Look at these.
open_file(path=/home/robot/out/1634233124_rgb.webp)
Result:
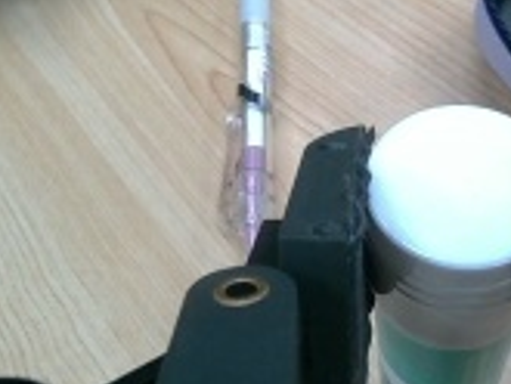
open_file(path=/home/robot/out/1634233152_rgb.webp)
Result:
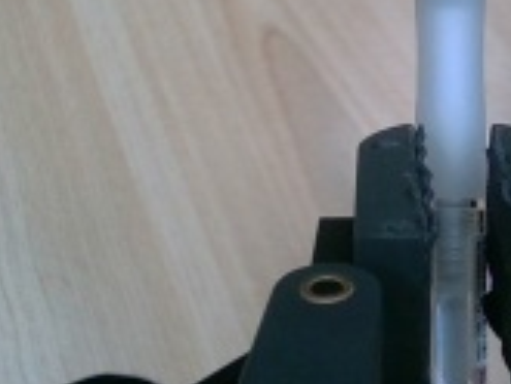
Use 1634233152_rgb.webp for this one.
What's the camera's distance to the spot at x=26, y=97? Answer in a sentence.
Its depth is about 19.0 cm.
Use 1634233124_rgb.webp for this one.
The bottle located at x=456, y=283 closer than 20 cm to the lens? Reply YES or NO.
YES
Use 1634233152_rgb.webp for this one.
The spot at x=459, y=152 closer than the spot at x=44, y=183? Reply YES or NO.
YES
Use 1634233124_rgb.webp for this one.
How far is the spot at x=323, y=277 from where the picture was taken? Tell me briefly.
7.5 cm or so.
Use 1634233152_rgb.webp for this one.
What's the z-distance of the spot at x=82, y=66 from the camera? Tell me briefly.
19.2 cm, roughly.
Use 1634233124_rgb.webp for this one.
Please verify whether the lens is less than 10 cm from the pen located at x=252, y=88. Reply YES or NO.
NO
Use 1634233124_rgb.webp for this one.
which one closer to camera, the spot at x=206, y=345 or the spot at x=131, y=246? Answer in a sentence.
The spot at x=206, y=345 sits closer.
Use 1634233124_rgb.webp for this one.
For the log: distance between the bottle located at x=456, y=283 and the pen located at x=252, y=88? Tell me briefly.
15.4 cm
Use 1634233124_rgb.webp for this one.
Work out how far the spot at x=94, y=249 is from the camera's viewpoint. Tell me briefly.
Somewhere near 21.9 cm.
